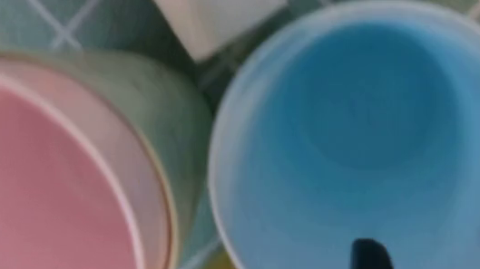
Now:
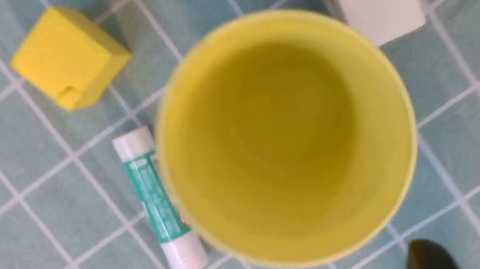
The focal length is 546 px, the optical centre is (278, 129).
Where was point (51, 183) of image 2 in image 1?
out of view
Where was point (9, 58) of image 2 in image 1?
out of view
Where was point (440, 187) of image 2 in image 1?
hidden
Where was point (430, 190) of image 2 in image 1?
hidden
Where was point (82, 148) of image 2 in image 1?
out of view
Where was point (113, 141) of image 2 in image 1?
out of view
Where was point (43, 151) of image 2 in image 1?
out of view
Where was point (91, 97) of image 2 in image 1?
out of view
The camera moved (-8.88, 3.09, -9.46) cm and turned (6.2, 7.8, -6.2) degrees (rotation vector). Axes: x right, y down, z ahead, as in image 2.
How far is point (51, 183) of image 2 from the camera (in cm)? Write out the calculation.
Match in image 1: out of view, so can't triangulate
Estimated depth ~ 30.6 cm
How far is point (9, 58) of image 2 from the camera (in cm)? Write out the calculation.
Match in image 1: out of view, so can't triangulate
Estimated depth ~ 29.5 cm
